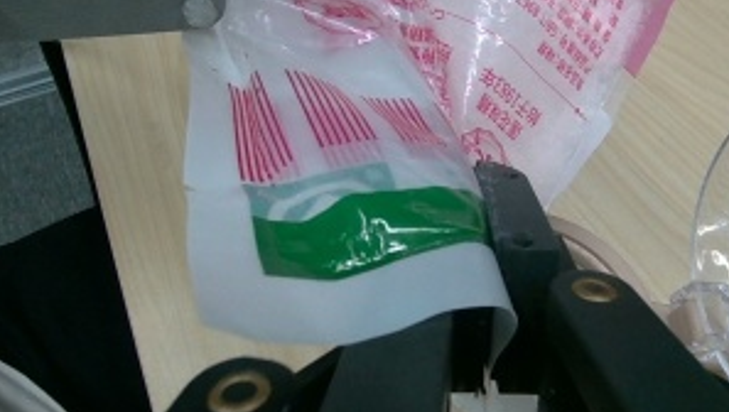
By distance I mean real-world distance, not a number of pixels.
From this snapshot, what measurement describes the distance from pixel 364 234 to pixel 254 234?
0.056ft

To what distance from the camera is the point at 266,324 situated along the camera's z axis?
0.253 feet

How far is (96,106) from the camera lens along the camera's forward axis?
33.7cm

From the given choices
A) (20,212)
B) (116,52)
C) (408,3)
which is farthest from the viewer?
(20,212)

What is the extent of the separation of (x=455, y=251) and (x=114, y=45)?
1.167ft

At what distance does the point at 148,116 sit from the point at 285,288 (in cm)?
28.4

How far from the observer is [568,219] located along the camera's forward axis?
10.53 inches

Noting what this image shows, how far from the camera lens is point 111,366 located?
0.35 m

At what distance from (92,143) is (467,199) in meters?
0.29

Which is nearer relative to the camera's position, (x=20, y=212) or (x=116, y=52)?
(x=116, y=52)

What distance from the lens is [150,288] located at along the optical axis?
0.27 metres

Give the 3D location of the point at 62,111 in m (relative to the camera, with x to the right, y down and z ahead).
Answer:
(-0.647, -0.207, 1.215)

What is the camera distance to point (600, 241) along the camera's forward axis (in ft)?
0.80

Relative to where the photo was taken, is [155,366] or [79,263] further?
[79,263]

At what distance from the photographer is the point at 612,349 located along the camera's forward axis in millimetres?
63

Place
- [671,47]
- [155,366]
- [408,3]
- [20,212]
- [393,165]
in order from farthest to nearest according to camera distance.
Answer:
[20,212]
[671,47]
[155,366]
[408,3]
[393,165]

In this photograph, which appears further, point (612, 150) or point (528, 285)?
point (612, 150)

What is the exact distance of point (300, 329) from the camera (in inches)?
2.97

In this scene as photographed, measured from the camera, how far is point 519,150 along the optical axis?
0.15 meters

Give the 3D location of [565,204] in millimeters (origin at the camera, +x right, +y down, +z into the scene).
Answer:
(107, -1, 273)

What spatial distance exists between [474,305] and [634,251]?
0.22 m

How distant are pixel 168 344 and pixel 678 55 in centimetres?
34.4

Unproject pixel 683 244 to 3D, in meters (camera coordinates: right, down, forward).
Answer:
(0.162, 0.020, 0.256)
